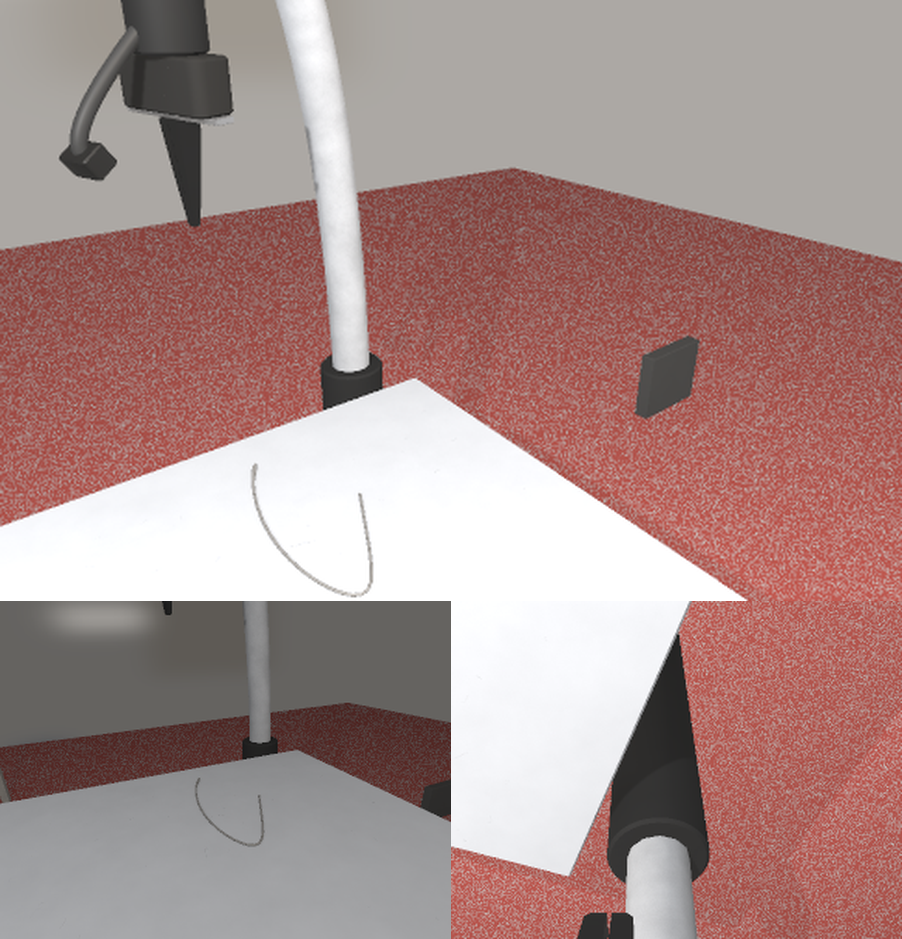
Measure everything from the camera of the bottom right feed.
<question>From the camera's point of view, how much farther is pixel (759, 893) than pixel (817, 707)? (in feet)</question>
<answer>1.4</answer>
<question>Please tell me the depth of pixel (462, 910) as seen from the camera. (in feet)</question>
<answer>6.1</answer>
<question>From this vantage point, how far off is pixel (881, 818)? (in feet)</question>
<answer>5.6</answer>
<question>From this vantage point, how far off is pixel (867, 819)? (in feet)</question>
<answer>5.6</answer>
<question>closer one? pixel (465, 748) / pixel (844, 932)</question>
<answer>pixel (465, 748)</answer>
